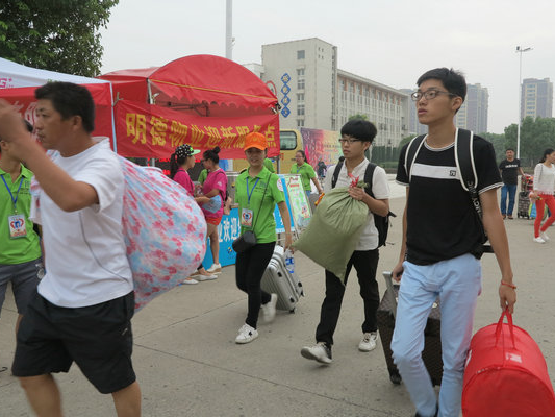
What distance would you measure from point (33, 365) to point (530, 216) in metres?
13.9

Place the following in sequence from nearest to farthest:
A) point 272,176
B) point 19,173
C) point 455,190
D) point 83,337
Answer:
point 83,337 → point 455,190 → point 19,173 → point 272,176

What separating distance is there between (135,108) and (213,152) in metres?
1.20

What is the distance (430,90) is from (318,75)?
76.6 metres

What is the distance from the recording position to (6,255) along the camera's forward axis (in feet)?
12.0

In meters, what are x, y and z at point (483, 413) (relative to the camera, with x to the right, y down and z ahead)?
(0.90, 0.89, 2.21)

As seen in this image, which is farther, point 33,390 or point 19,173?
point 19,173

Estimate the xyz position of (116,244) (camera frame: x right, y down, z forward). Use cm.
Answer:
(-67, 15, 212)

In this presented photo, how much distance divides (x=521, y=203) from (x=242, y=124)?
28.9ft

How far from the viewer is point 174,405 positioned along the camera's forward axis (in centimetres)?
329

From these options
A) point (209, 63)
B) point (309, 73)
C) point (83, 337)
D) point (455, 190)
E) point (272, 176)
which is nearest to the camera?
point (83, 337)

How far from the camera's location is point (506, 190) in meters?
13.4

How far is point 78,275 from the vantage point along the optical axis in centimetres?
205

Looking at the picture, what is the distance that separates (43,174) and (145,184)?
1.72 ft

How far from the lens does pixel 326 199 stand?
12.5ft

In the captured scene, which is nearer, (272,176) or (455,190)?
(455,190)

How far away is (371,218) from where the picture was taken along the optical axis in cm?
395

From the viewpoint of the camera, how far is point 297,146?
70.3 feet

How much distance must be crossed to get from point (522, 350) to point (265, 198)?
2.81 meters

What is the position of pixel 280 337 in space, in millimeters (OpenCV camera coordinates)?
(28, 1157, 4598)

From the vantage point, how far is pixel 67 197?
1784 mm

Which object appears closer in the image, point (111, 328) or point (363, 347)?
point (111, 328)

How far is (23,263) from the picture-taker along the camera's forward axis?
12.2ft
